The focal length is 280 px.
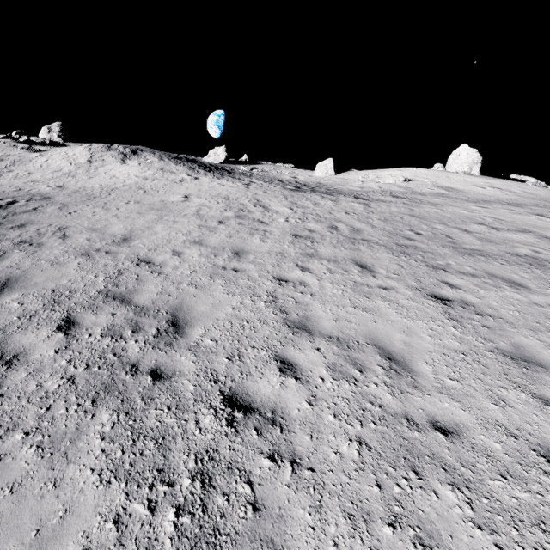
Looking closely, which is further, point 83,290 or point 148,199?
point 148,199

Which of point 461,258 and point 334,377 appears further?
point 461,258

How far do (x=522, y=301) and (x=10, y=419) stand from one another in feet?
33.9

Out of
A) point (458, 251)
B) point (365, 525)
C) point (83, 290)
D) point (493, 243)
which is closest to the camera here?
point (365, 525)

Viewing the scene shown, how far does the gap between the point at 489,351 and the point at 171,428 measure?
564 cm

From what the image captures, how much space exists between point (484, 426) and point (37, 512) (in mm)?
5205

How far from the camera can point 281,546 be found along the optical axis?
2.50 metres

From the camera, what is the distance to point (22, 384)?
3.84m

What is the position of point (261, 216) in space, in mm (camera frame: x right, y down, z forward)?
(-685, -3025, 14133)

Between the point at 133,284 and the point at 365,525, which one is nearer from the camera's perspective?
the point at 365,525

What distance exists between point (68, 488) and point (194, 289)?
14.5 ft

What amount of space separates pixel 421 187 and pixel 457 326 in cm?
2383

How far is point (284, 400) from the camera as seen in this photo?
3.96 metres

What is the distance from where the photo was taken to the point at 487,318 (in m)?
6.26

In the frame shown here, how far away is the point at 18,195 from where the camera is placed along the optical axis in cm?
1464

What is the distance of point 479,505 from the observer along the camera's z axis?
9.45ft

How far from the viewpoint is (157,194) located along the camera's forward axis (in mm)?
17688

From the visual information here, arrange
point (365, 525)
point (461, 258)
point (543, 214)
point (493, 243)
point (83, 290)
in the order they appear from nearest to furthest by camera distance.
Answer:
1. point (365, 525)
2. point (83, 290)
3. point (461, 258)
4. point (493, 243)
5. point (543, 214)

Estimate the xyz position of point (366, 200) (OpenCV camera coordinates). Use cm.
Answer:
(656, -533, 1970)

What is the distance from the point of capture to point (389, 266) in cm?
877

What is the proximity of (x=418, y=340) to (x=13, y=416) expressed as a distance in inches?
252

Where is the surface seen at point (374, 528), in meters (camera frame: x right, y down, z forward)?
(0.96, 2.45, 2.66)

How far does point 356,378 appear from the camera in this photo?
14.5 ft
